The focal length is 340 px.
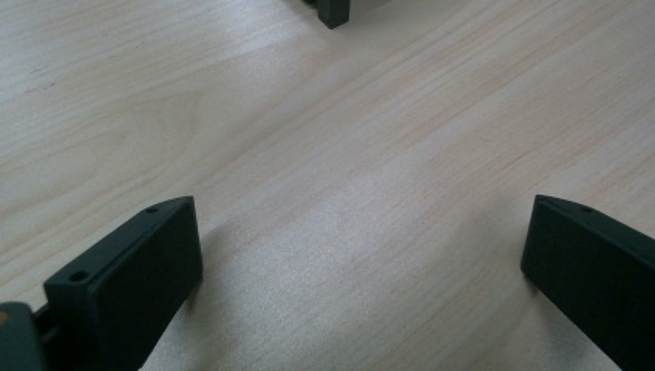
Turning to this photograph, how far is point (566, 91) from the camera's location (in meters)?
0.16

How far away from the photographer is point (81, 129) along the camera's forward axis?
15.7 cm

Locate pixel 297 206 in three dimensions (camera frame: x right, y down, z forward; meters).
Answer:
(-0.013, 0.008, 0.139)

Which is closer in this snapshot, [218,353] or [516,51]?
[218,353]

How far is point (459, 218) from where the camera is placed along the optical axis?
13.5 centimetres

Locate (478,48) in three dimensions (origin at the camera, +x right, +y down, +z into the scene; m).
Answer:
(0.079, -0.072, 0.175)

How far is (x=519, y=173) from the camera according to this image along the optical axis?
0.14 m

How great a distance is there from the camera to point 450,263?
0.13 metres

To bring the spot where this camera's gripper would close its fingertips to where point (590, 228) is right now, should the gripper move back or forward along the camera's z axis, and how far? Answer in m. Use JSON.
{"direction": "back", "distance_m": 0.039}

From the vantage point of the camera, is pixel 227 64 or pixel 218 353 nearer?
pixel 218 353

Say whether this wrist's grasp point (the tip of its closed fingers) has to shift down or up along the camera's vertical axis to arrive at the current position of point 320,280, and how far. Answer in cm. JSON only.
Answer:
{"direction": "down", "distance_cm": 2.8}

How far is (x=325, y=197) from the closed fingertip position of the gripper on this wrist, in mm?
27

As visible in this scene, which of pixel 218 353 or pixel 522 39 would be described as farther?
pixel 522 39

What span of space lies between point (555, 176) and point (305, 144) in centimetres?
11.0

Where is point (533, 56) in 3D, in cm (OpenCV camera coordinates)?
(10.7, -6.7, 17.4)

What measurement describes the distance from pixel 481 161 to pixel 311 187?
0.249 feet

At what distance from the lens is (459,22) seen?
18.4cm

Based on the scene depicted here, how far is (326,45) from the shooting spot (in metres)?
0.17

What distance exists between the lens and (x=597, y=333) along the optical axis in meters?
0.07

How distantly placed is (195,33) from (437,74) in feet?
0.44

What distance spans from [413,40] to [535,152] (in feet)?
0.27

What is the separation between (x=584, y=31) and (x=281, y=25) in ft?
0.54

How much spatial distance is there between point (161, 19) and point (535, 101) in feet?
0.67

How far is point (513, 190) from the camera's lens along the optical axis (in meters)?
0.14

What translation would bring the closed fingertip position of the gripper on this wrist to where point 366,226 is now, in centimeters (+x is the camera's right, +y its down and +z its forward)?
(0.6, 0.9, 2.1)
